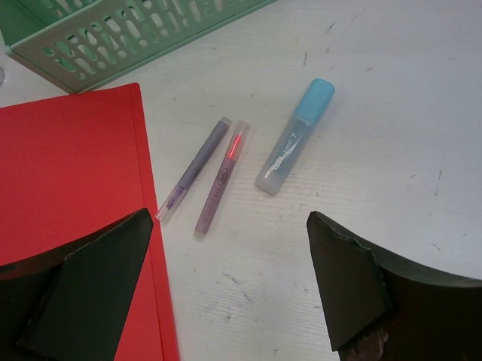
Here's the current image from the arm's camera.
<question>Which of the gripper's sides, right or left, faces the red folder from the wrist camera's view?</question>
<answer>left</answer>
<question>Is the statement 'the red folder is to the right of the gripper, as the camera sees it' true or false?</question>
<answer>false</answer>
